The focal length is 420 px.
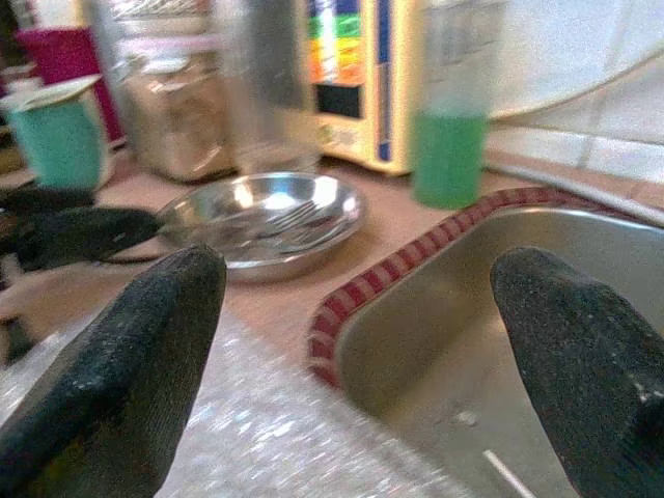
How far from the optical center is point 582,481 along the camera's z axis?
0.069 m

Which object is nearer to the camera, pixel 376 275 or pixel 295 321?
pixel 295 321

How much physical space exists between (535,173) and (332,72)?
229mm

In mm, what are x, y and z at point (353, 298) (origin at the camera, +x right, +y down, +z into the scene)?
(16, 36, 278)

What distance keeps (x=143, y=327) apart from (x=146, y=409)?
1.2cm

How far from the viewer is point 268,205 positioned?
38.5cm

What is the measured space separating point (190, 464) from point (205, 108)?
35.9 centimetres

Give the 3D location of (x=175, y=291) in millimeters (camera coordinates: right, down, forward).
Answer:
(-28, 8, 75)

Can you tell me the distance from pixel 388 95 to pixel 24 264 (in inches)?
11.90

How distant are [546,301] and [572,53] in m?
0.444

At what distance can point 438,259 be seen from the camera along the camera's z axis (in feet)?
1.107

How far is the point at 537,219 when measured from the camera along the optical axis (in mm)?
397

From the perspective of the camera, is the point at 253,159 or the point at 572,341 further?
the point at 253,159

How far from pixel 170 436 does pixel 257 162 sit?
1.312ft

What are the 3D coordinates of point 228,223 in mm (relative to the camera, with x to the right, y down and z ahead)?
(-88, -19, 366)

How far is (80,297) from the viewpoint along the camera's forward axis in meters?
0.290

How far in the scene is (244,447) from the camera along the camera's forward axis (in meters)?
0.157

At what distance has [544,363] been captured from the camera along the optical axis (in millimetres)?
78

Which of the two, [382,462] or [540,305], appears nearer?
[540,305]

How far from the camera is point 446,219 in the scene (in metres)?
0.365

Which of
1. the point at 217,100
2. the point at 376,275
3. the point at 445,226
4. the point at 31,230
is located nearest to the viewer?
the point at 31,230

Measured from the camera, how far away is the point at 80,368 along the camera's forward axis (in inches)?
2.26

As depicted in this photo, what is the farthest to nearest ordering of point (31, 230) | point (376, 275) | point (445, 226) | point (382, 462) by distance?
point (445, 226)
point (376, 275)
point (31, 230)
point (382, 462)
